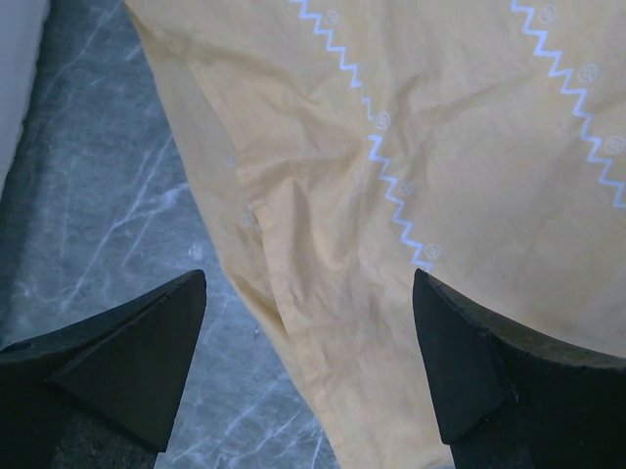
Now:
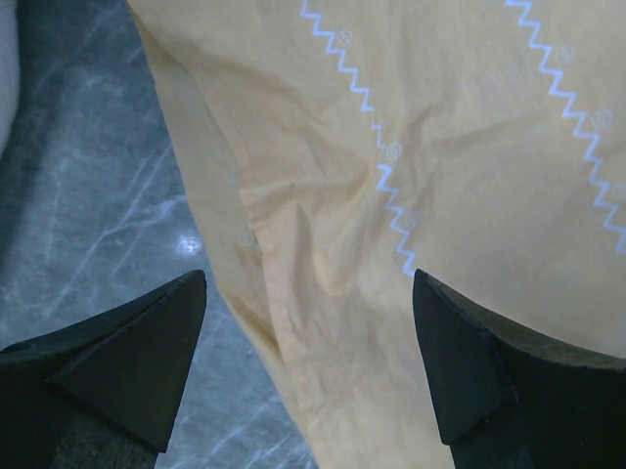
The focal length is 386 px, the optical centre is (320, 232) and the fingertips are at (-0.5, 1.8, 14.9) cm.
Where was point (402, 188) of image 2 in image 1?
[394, 156]
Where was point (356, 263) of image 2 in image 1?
[354, 235]
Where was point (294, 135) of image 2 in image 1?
[287, 115]
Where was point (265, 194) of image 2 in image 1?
[261, 172]
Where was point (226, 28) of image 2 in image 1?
[217, 18]
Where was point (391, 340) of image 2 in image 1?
[393, 310]
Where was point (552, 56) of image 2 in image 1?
[535, 17]
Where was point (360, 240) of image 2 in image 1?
[356, 212]
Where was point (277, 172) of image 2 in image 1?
[272, 151]
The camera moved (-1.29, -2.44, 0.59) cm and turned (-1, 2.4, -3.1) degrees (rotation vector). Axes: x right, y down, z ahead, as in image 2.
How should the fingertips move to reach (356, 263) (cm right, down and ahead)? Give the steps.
Same point in image 1: (354, 235)
Lens distortion: small
With the camera's turn undone = (354, 235) rotated by (1, -2.4, 3.1) degrees = (338, 230)
Shift in y = 230 - 263 = -33 px
Pixels from centre = 230 - 232 = -2 px
Depth = (focal length × move down - pixels from centre × move ahead) / shift = (386 × (-2.44) - (-2) × 0.59) / (-33) = (-941.84 - (-1.18)) / (-33) = -940.66 / (-33) = 28.5 cm
Right of the camera = (x - centre x) × depth / focal length = (356 - 320) × 28.5 / 386 = 2.7 cm
Down from the camera = (y - centre y) × depth / focal length = (263 - 232) × 28.5 / 386 = 2.3 cm
Offset = (right, down, depth) - fingertips = (2.7, 2.3, 28.5) - (-0.5, 1.8, 14.9) = (3.2, 0.5, 13.6) cm
Is that point where the fingertips would close? no
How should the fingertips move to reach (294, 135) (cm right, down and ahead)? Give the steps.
Same point in image 1: (287, 115)
Lens distortion: small
With the camera's turn undone = (287, 115) rotated by (1, -2.4, 3.1) degrees = (277, 105)
Shift in y = 105 - 135 = -30 px
Pixels from centre = 105 - 232 = -127 px
Depth = (focal length × move down - pixels from centre × move ahead) / shift = (386 × (-2.44) - (-127) × 0.59) / (-30) = (-941.84 - (-74.93)) / (-30) = -866.91 / (-30) = 28.9 cm
Right of the camera = (x - centre x) × depth / focal length = (294 - 320) × 28.9 / 386 = -1.9 cm
Down from the camera = (y - centre y) × depth / focal length = (135 - 232) × 28.9 / 386 = -7.3 cm
Offset = (right, down, depth) - fingertips = (-1.9, -7.3, 28.9) - (-0.5, 1.8, 14.9) = (-1.4, -9.1, 14.0) cm
Is that point where the fingertips would close? no
